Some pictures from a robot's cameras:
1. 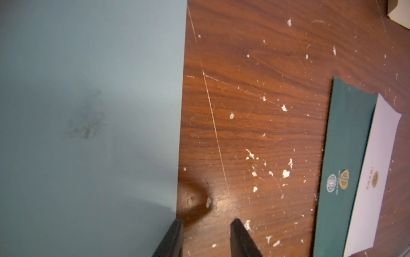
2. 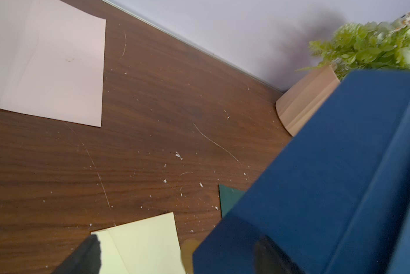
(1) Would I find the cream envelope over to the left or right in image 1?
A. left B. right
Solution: B
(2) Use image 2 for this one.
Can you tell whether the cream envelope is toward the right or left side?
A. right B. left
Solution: B
